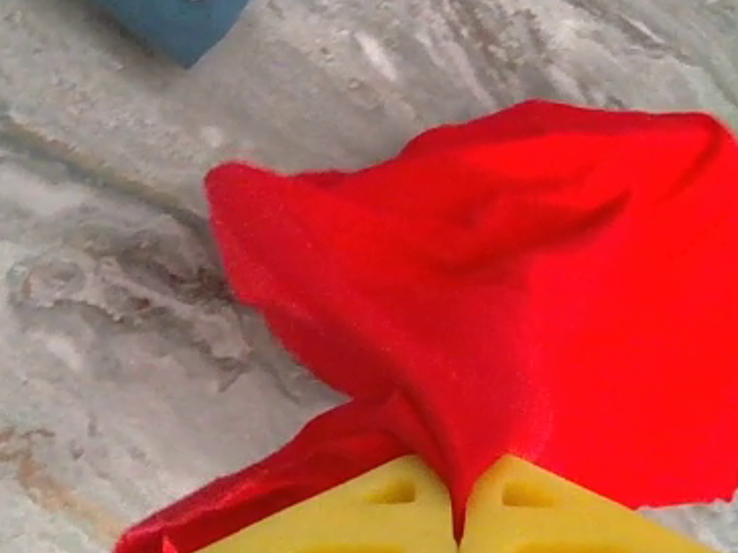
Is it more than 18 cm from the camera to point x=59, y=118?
yes
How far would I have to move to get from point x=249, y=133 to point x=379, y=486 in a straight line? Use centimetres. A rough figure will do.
around 33 cm
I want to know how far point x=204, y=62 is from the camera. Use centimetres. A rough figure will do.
around 38 cm
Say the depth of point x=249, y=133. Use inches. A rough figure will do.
around 15 in
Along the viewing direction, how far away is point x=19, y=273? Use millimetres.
around 327 mm
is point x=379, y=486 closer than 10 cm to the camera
yes
